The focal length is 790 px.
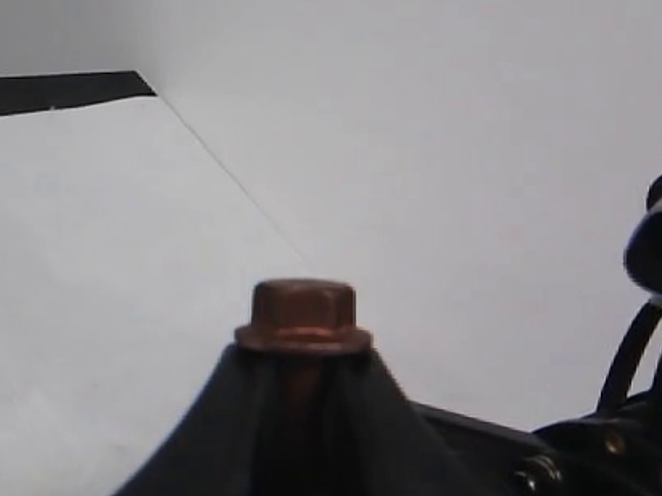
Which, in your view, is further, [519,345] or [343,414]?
[519,345]

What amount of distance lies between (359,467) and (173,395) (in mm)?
510

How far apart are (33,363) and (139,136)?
316 millimetres

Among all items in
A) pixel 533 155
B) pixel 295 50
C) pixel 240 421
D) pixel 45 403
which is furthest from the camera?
pixel 295 50

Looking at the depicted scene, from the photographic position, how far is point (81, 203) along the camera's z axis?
0.648 m

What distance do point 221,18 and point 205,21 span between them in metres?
0.020

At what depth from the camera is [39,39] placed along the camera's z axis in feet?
2.933

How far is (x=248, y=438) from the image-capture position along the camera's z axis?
0.090m

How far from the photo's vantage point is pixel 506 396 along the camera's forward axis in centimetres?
76.3

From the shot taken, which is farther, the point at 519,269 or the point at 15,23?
the point at 15,23

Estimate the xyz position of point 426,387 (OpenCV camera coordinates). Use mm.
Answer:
(92, 135, 797)

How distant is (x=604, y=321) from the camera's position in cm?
69.6

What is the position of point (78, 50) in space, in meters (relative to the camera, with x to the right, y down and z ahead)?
(-0.285, -0.222, 0.874)

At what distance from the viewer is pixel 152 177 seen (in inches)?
29.16

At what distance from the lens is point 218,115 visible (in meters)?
0.816

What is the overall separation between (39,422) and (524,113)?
442 millimetres

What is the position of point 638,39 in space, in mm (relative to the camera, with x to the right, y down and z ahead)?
(233, -159, 610)

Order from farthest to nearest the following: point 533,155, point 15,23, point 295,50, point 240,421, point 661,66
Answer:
point 15,23 → point 295,50 → point 533,155 → point 661,66 → point 240,421

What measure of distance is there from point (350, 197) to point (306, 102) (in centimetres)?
10.2

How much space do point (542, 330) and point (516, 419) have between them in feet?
0.317

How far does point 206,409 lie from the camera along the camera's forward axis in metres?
0.095

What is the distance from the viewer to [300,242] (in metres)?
0.811
